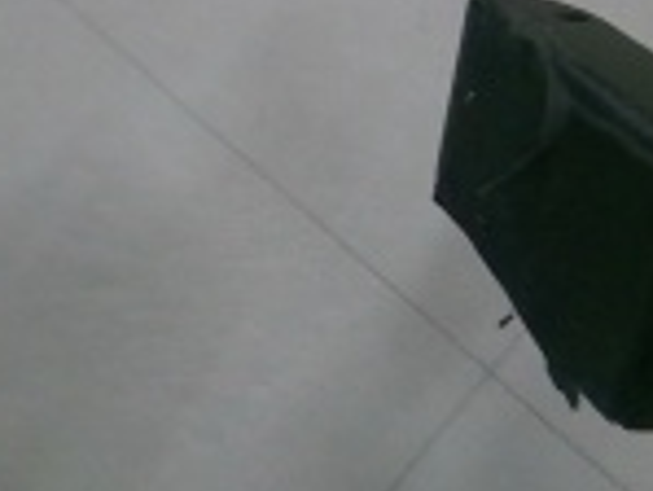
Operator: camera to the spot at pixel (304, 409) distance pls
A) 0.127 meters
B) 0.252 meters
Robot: A
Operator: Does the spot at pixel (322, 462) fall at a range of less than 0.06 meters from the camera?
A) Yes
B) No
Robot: B
